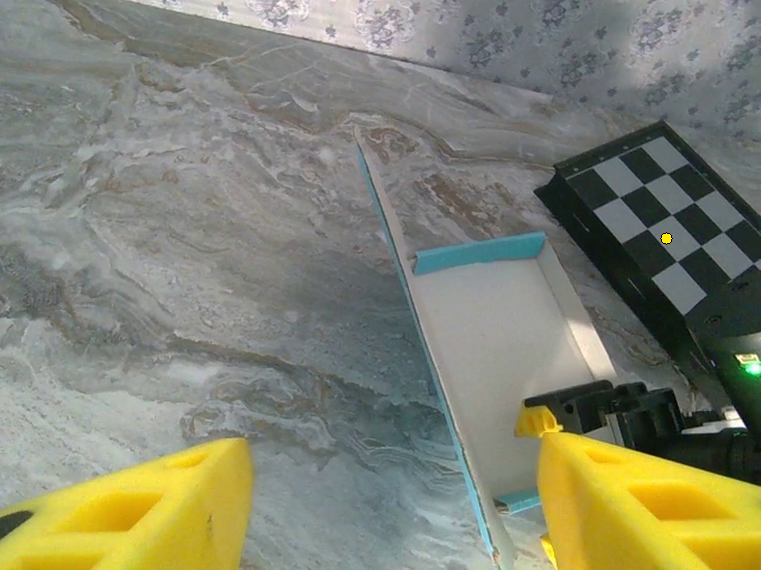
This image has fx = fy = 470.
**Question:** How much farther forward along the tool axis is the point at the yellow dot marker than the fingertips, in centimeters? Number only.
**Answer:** 34.6

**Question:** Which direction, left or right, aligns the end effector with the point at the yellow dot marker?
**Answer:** right

